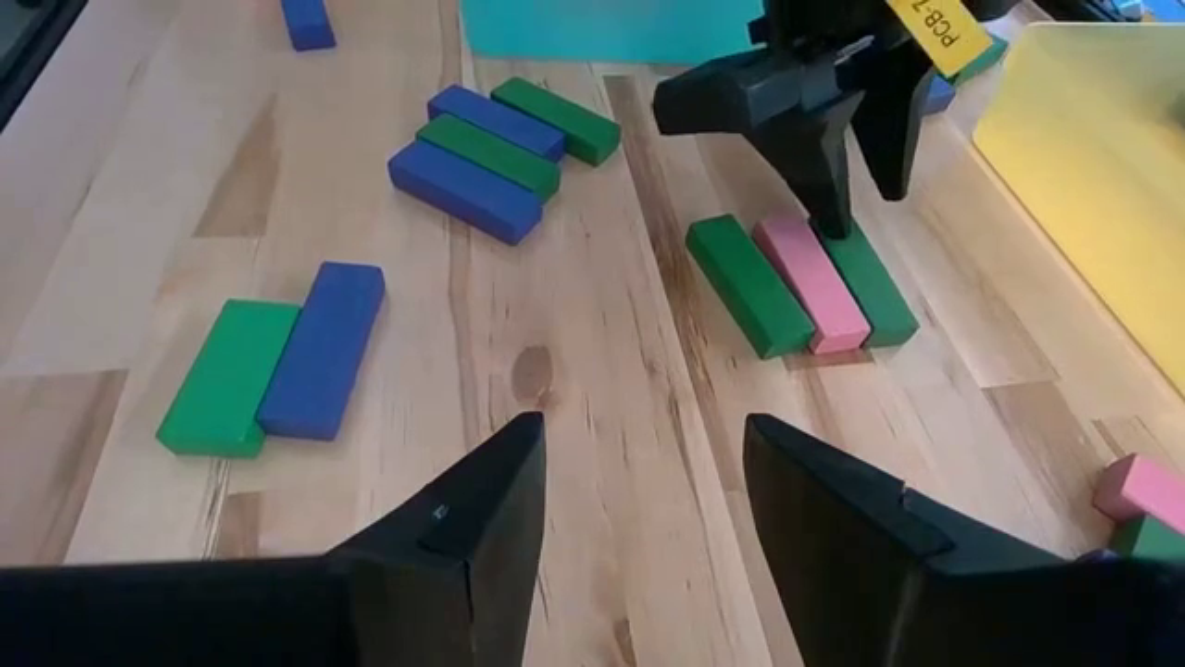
> Toward the pink block @ (784, 238) in the image: is the green block @ (208, 427) moved up or down?
up
> Would a person carrying the pink block @ (784, 238) over to the blue block @ (306, 399) have to move it toward the right or the left side of the photo?
left
> hey, quick one: which side does the green block @ (208, 427) need to scoot toward to be centred horizontally in the picture?
right
> Is the blue block @ (306, 399) under 4 cm wide? Return a boolean.
true
